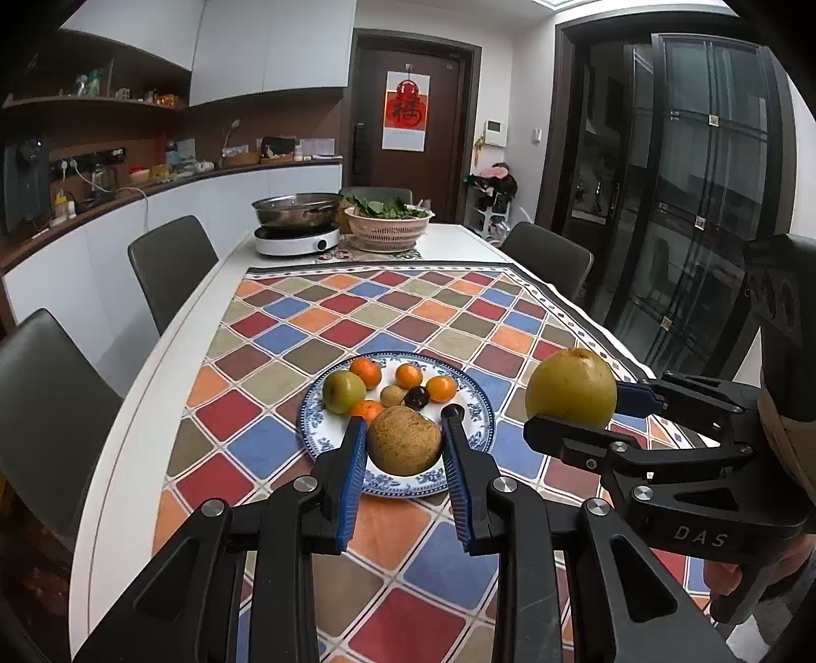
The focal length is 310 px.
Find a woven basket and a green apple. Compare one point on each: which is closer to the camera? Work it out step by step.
Woven basket: at (386, 235), depth ≈ 77.7 cm
Green apple: at (344, 390), depth ≈ 32.5 cm
Comparison: 32.5 < 77.7
Closer: green apple
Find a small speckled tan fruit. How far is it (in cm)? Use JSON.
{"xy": [403, 445], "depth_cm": 10.2}
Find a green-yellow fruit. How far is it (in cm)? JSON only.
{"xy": [574, 385], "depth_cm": 12.0}
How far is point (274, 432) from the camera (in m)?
0.32
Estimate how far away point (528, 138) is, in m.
1.70
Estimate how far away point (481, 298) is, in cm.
63.6
